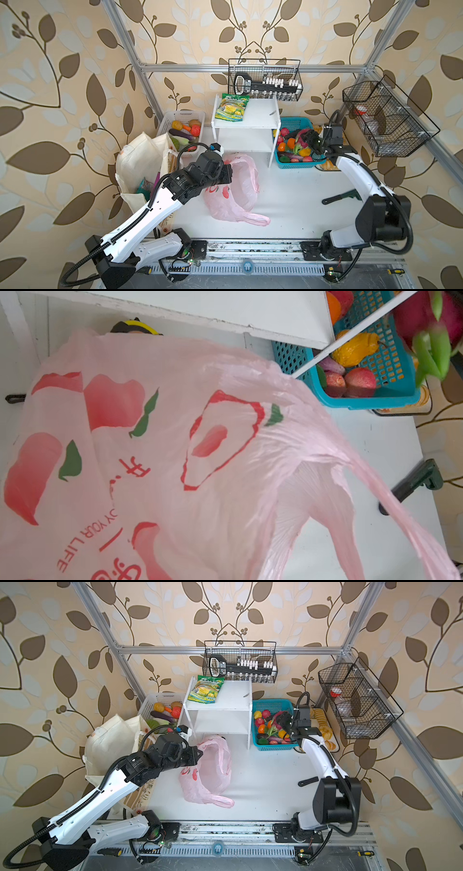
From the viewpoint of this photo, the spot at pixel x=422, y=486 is 595 mm away.
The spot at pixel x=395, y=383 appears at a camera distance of 503 mm.
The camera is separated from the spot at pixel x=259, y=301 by 264 mm.
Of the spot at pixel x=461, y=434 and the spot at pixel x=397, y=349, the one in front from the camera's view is the spot at pixel x=397, y=349.
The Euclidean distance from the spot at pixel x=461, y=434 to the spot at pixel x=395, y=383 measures 276 mm.
